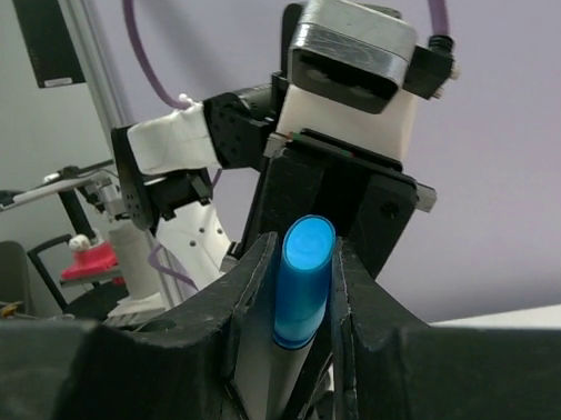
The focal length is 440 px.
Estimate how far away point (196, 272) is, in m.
0.490
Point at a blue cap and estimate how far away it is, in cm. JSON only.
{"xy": [304, 271], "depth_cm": 12.5}
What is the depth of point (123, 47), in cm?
72.4
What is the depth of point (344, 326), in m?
0.078
